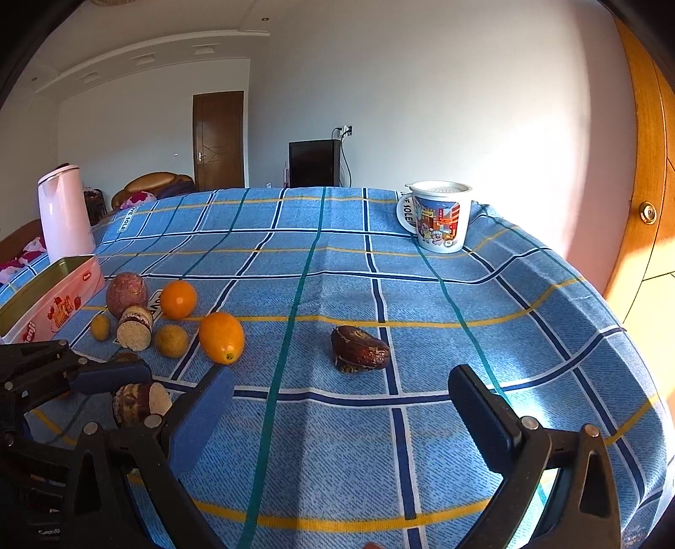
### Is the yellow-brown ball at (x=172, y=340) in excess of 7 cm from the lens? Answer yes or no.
yes

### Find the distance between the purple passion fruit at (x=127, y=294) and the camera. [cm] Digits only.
18.3

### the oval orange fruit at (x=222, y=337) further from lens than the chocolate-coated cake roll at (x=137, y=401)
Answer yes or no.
yes

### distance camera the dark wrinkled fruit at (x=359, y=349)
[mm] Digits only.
157

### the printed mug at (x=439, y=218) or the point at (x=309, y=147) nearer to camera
printed mug at (x=439, y=218)

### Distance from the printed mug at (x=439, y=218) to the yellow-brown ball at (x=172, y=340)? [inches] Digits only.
13.6

